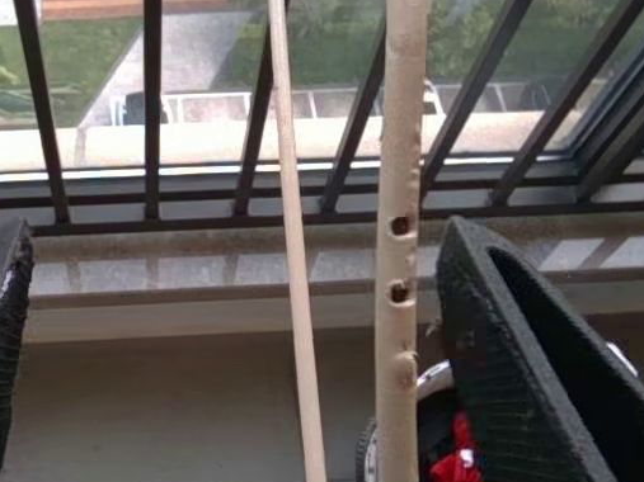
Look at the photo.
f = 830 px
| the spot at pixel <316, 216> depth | 127.8 cm. |
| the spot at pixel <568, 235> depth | 142.5 cm. |
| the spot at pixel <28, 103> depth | 99.0 cm. |
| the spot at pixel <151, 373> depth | 144.0 cm. |
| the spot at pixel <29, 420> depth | 135.9 cm. |
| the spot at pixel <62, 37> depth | 89.8 cm. |
